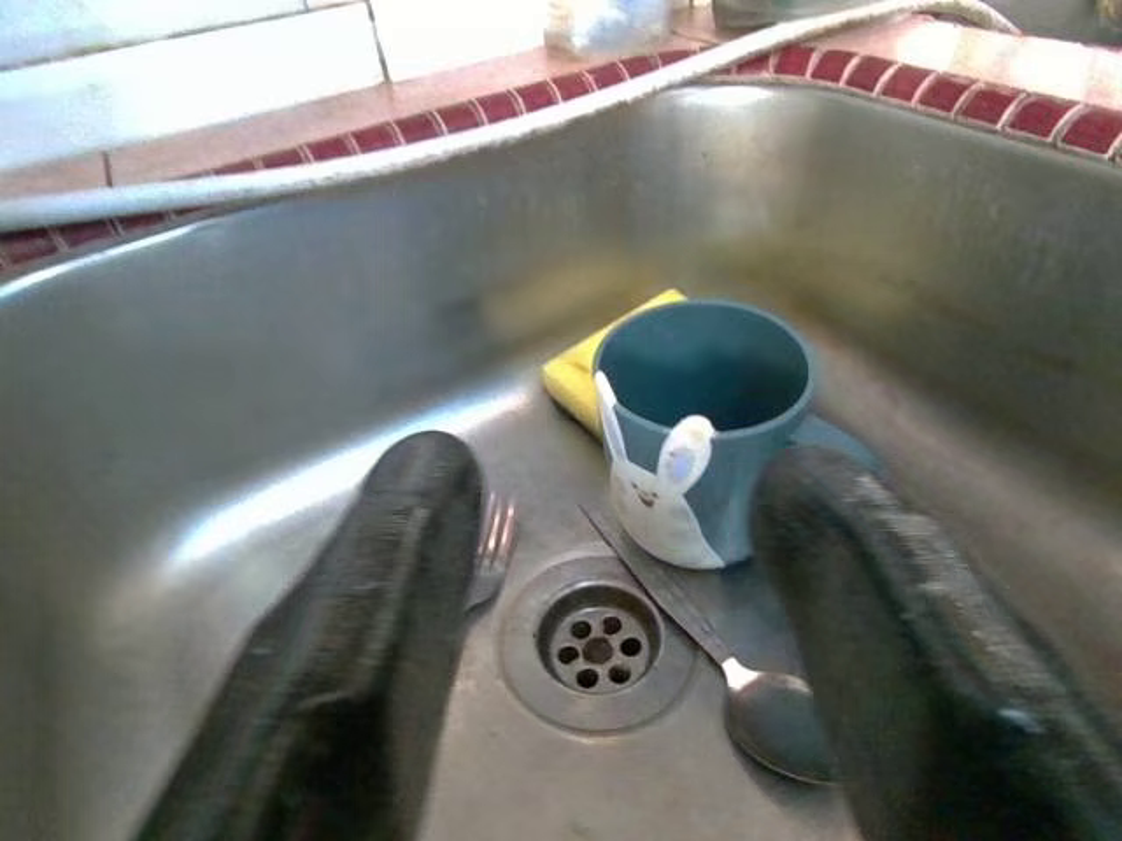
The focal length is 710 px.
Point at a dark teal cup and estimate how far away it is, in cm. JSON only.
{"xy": [703, 381], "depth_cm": 30.1}
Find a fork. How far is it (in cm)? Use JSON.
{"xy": [497, 535], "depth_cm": 33.1}
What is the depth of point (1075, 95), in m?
0.255
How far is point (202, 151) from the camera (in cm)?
30.2
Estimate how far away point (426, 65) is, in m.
0.359
